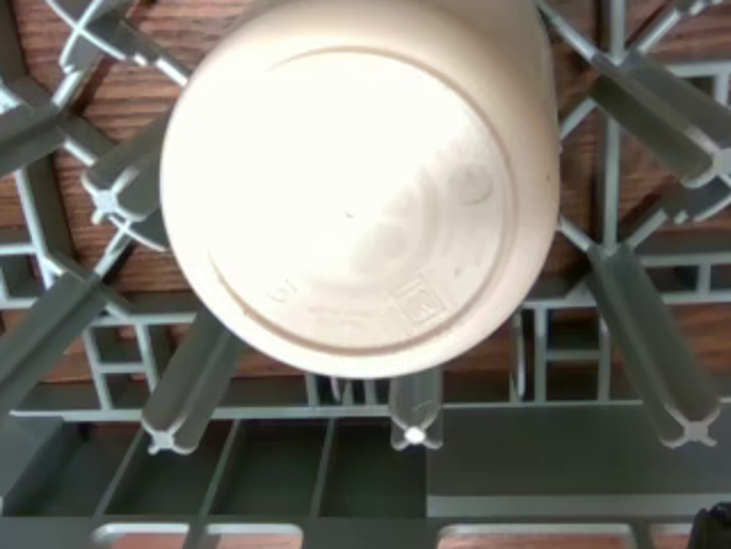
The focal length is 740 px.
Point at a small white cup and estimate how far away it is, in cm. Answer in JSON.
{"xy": [357, 149], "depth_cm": 9.8}
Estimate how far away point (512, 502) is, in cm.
19.8
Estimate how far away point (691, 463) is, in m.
0.202
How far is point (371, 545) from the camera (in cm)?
19.1
